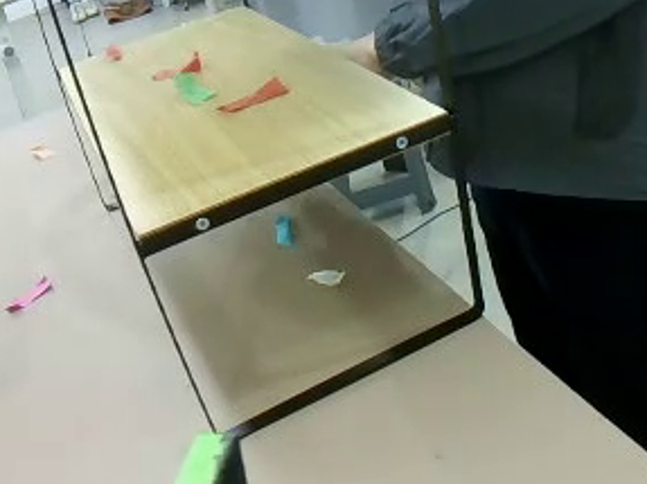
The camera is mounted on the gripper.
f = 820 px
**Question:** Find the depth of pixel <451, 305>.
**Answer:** The depth is 593 millimetres.

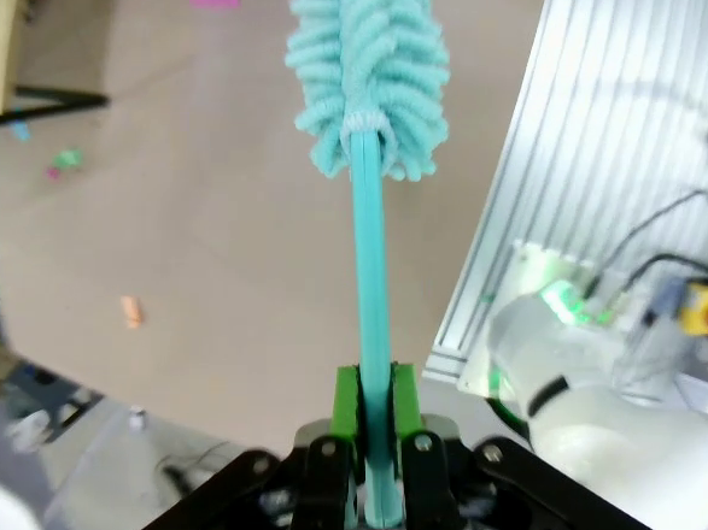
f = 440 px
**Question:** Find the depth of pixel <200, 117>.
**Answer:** The depth is 388 millimetres.

